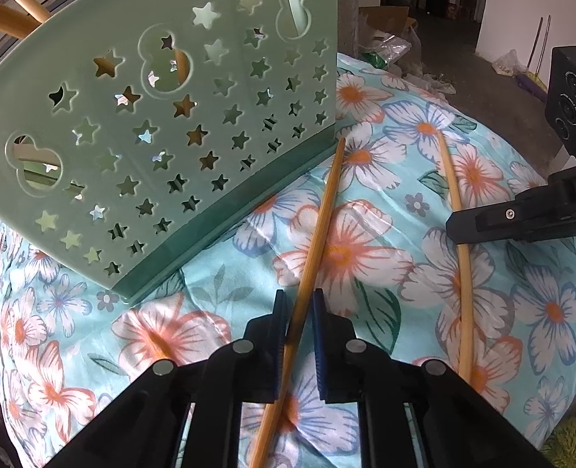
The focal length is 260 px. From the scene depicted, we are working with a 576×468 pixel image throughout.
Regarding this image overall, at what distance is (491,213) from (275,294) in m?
0.118

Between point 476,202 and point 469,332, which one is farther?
point 476,202

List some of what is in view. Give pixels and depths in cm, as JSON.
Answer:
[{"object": "green utensil holder", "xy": [163, 135], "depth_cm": 9.0}]

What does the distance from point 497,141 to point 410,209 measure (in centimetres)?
13.1

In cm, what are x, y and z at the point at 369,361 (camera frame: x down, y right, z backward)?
(3.8, 2.4, -6.8)

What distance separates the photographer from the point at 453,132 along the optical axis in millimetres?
167

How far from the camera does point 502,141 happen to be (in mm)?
163

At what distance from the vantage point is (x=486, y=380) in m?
0.085

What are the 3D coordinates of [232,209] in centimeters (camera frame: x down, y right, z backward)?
(-1.4, -3.2, -14.9)

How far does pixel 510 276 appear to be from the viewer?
110 millimetres

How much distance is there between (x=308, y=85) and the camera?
0.402 ft

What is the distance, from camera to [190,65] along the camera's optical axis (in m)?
0.076

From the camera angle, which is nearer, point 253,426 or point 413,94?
point 253,426

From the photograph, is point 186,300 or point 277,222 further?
point 277,222

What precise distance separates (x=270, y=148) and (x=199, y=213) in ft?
0.173

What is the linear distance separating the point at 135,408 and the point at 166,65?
0.109m

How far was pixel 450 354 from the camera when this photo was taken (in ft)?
0.323

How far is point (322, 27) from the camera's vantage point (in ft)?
0.315
